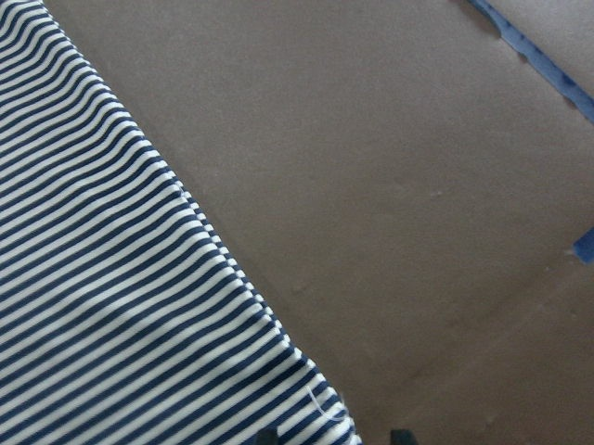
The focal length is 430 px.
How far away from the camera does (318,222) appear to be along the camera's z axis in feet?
0.61

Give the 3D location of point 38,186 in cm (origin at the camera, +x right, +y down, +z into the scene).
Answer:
(-11.6, -1.5, 19.1)

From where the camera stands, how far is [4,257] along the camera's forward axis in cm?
18.0

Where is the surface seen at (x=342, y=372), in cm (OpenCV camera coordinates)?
(1.7, 5.9, 16.7)

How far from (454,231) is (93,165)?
0.16m

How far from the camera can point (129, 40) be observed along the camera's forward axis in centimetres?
21.9

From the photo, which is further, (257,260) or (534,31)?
(534,31)

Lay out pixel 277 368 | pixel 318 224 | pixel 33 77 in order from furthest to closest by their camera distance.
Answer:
1. pixel 33 77
2. pixel 318 224
3. pixel 277 368

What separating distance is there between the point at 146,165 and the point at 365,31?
129 millimetres

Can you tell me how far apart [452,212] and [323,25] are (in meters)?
0.12

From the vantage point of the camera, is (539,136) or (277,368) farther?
(539,136)

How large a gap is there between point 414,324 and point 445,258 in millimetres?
31

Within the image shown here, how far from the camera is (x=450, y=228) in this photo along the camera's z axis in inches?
7.33

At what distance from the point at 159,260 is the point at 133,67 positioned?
10.3cm

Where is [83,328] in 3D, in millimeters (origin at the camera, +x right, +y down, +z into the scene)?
(-85, 43, 170)

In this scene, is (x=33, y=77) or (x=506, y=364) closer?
(x=506, y=364)

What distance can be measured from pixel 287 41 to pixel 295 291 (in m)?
0.13

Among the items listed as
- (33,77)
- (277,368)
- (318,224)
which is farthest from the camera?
(33,77)

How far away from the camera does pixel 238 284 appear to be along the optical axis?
0.17 metres

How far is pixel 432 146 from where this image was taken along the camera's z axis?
0.653ft

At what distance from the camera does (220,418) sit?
15.9 cm

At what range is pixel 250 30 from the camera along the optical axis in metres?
0.22

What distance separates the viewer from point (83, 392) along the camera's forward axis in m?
0.16
